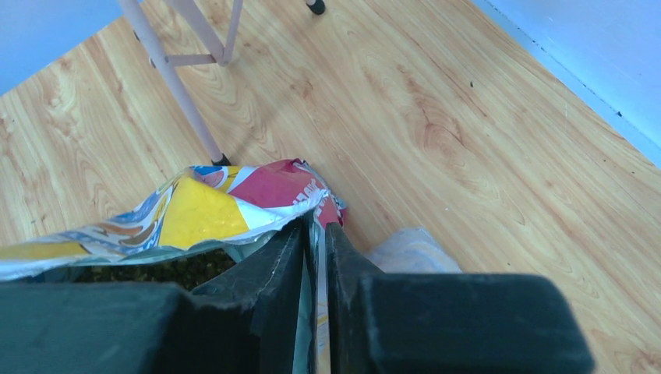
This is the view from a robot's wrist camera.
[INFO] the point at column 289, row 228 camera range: 0.130 m.
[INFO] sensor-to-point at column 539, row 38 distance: 0.404 m.
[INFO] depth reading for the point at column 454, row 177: 0.378 m.
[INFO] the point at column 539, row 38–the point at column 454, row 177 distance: 0.206 m.
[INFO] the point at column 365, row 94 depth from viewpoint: 0.418 m.
